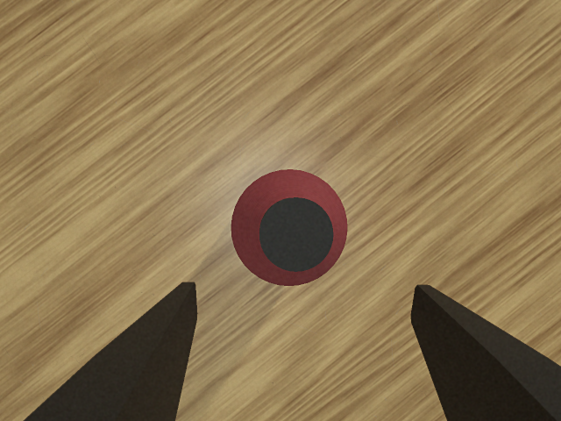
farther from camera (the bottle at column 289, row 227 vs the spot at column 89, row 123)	spot at column 89, row 123
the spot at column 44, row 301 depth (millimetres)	278
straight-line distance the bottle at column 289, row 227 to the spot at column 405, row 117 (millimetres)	167
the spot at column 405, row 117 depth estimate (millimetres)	287
